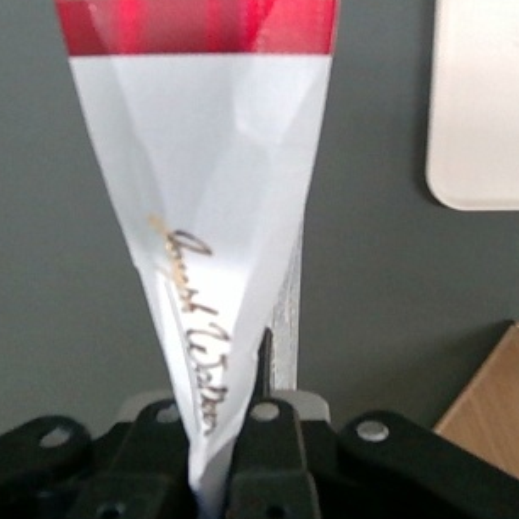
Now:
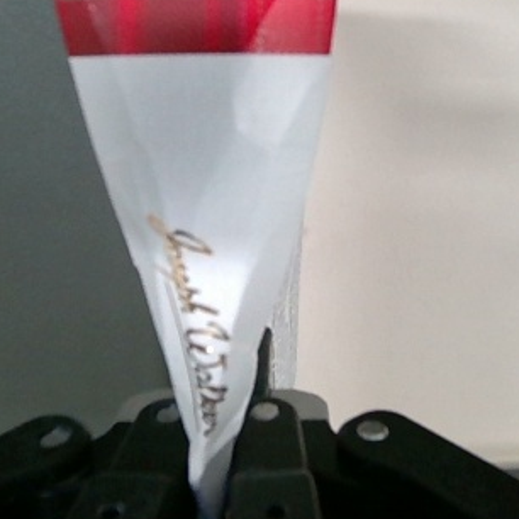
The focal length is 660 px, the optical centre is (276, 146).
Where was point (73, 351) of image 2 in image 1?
[356, 128]
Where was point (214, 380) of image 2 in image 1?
moved
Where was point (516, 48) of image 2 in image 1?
out of view
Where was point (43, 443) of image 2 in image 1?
on the gripper
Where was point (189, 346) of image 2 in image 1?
moved
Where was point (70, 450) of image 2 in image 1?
on the gripper
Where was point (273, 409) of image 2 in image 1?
on the gripper
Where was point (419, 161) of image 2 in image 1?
out of view
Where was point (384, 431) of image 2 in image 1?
on the gripper
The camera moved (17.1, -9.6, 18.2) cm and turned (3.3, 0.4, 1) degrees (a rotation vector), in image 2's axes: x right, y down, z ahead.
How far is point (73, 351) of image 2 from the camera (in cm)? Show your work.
Same point in image 1: (356, 128)
Lens distortion: small
Without the rotation = (356, 128) rotated by (-3.3, -0.4, -1) degrees = (351, 165)
Disparity in x = 351 - 73 = 278 px
Pixels from centre = 351 - 276 = 75 px
Depth = (focal length * move right - pixels from centre * move ahead) / disparity = (660 * 17.1 - 75 * 18.2) / 278 = (11286 - 1365) / 278 = 9921 / 278 = 35.7 cm
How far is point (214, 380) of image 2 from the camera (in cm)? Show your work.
Same point in image 1: it moved, so can't triangulate
Estimated depth ≈ 10.7 cm
